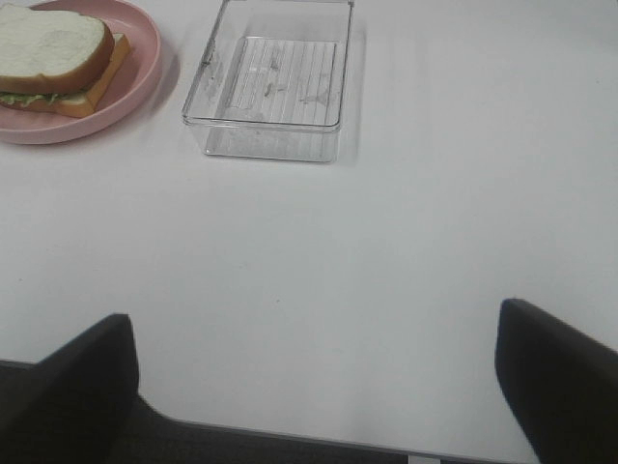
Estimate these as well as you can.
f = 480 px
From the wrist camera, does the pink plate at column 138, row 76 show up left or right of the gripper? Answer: left
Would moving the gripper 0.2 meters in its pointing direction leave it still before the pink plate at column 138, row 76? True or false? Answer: true
